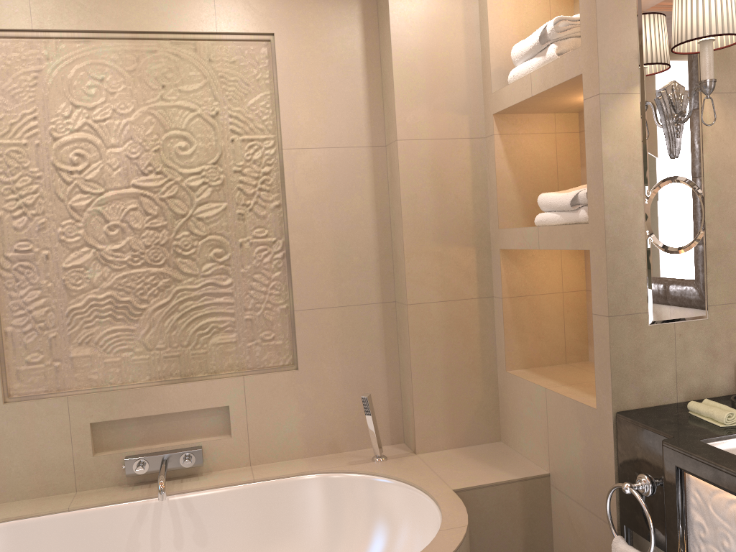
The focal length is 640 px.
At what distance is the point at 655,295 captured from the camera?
1.88m

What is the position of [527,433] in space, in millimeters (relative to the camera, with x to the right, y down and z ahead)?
(600, 592, 2401)

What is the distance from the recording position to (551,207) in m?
2.19

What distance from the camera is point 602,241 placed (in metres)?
1.85

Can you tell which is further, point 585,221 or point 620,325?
point 585,221

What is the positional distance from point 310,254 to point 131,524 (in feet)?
3.85

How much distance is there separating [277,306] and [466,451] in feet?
3.11

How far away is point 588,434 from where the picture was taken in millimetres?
2006

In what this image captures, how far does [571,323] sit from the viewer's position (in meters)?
2.60

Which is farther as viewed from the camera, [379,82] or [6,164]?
[379,82]

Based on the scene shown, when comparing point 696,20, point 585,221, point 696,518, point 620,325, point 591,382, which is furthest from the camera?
point 591,382

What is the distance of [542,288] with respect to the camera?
2.56m

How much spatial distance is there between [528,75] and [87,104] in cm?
159

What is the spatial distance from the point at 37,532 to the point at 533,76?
230 cm

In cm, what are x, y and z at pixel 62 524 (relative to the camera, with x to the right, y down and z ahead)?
(-106, 86, 221)

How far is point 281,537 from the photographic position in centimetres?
234

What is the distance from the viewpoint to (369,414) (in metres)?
2.43

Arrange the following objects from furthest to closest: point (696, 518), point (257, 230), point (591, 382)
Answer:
point (257, 230) → point (591, 382) → point (696, 518)

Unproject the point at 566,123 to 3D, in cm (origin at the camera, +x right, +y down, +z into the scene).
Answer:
(79, -61, 255)

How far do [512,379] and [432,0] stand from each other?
1.50 m

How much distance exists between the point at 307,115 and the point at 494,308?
108cm

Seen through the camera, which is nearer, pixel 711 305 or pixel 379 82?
pixel 711 305

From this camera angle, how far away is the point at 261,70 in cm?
249
